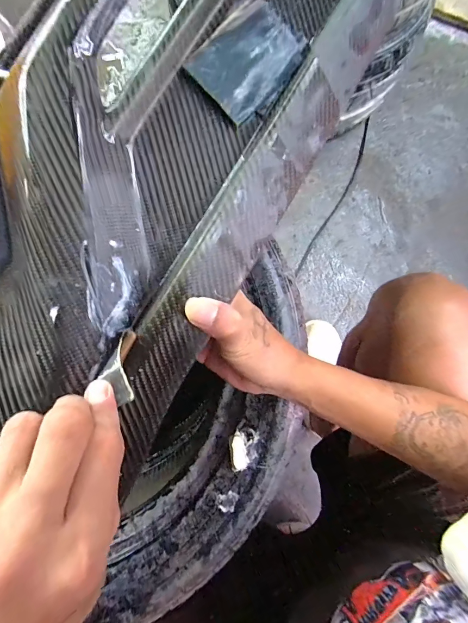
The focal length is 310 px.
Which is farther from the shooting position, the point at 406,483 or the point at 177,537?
the point at 406,483

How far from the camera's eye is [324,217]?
86.1 centimetres

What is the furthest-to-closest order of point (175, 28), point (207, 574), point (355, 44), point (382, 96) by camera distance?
point (382, 96)
point (207, 574)
point (355, 44)
point (175, 28)

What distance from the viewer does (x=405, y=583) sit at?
288 millimetres

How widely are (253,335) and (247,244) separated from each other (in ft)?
0.225

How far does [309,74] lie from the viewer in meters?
0.210

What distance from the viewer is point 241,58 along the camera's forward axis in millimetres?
213

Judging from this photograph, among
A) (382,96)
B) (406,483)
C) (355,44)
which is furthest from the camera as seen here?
(382,96)

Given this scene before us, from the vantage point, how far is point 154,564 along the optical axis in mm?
318

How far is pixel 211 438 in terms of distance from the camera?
1.176ft

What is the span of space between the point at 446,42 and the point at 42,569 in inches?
64.09

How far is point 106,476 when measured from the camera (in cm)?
13.9

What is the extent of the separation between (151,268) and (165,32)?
0.161m

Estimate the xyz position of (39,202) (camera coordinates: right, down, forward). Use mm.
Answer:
(-116, -65, 182)

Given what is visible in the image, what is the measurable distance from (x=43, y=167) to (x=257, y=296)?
9.21 inches

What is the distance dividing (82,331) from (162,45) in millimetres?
198

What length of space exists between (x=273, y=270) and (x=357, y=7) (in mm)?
225

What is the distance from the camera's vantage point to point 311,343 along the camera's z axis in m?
0.760

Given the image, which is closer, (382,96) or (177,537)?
(177,537)

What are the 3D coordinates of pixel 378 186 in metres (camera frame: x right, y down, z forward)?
(0.417, -0.362, 0.899)

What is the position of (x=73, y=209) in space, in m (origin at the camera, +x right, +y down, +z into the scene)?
(-0.097, -0.062, 0.185)

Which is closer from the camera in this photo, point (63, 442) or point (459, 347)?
point (63, 442)

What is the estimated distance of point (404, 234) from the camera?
0.870m
